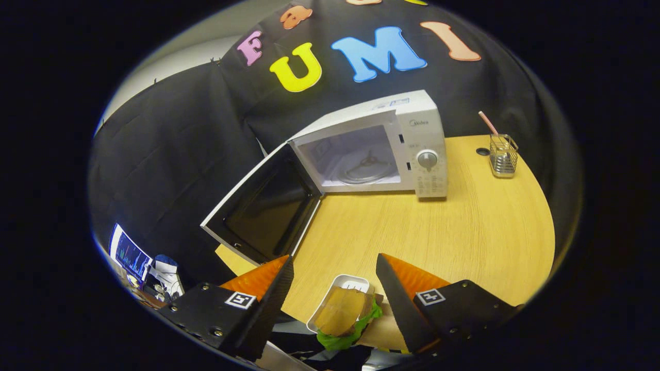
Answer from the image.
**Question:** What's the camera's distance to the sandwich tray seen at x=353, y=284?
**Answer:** Around 27.5 centimetres

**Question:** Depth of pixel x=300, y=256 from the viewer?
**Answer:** Around 41.0 centimetres

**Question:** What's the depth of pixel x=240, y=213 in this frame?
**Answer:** Around 30.0 centimetres

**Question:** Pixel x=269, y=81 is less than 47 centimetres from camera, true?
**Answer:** No

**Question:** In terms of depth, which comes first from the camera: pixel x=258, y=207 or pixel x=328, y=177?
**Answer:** Pixel x=258, y=207

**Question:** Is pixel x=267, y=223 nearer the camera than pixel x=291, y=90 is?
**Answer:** Yes

